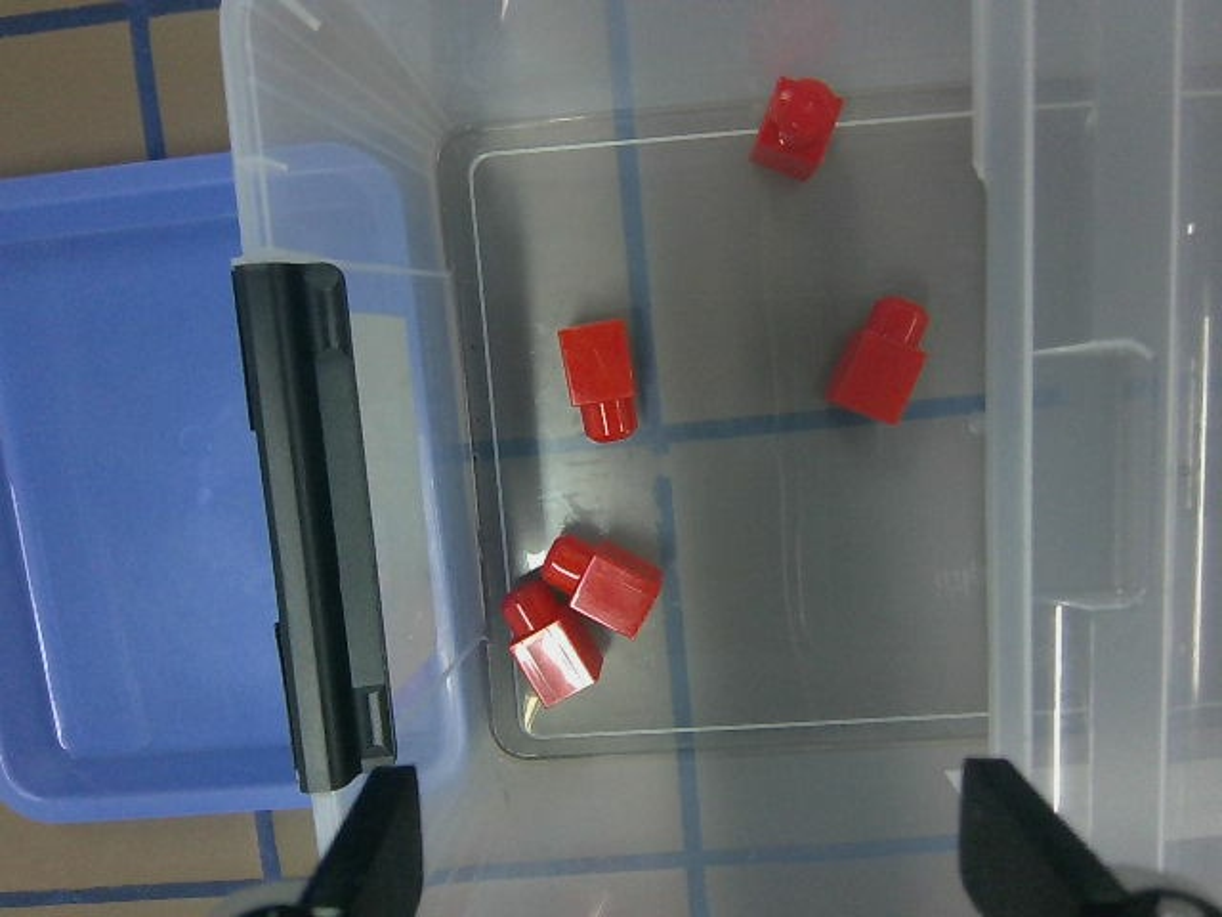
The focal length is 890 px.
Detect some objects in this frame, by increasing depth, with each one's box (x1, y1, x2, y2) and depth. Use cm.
1. red block: [750, 76, 844, 180], 37.7 cm
2. red block: [827, 298, 930, 424], 40.2 cm
3. clear plastic bin: [221, 0, 1222, 915], 40.8 cm
4. red block: [558, 319, 638, 443], 40.9 cm
5. red block: [542, 535, 663, 638], 42.5 cm
6. red block: [502, 579, 603, 707], 43.0 cm
7. blue plastic tray: [0, 157, 306, 821], 47.9 cm

